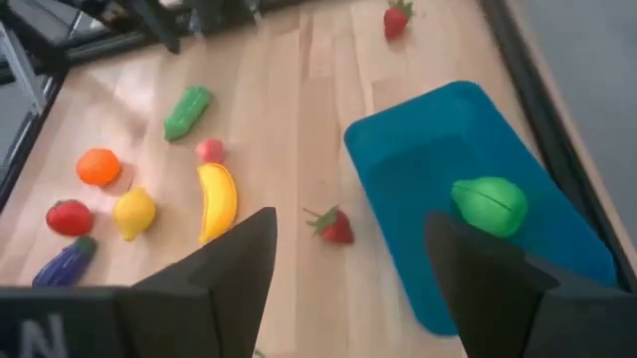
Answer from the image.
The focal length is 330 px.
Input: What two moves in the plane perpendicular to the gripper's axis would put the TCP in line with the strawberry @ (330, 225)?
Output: 0.2 centimeters right / 9.3 centimeters down
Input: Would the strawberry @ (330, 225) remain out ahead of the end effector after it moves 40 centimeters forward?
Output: nope
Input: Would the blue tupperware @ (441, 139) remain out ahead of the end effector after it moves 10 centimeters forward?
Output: yep
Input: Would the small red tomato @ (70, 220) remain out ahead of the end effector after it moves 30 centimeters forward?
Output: nope
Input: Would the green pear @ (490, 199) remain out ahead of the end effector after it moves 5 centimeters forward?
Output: yep
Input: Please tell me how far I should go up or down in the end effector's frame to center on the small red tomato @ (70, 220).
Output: 13.1 centimeters down
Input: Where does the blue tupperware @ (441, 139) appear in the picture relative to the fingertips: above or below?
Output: above
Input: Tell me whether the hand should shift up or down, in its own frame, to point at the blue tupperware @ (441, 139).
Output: down
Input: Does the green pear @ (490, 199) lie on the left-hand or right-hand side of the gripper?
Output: right
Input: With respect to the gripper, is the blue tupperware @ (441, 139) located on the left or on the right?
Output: right
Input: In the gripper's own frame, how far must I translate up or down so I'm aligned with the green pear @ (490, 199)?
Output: 4.9 centimeters down
